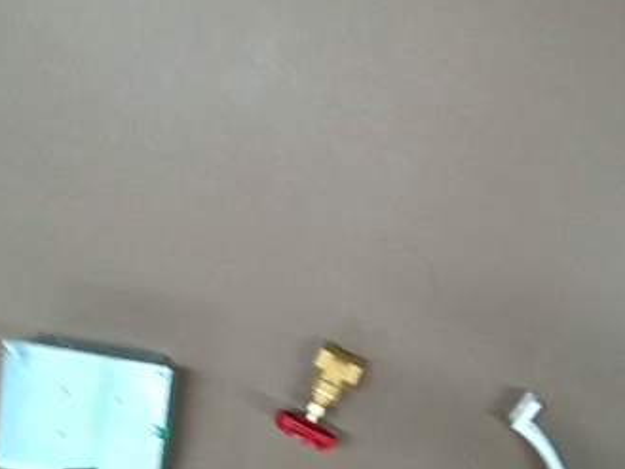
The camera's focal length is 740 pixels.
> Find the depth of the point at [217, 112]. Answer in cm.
57.8 cm
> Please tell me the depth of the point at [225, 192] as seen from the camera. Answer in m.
0.581 m
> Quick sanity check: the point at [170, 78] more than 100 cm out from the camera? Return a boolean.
false
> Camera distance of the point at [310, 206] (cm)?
57.3 cm
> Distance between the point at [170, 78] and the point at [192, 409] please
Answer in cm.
26.2 cm
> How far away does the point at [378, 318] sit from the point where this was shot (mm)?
572 mm
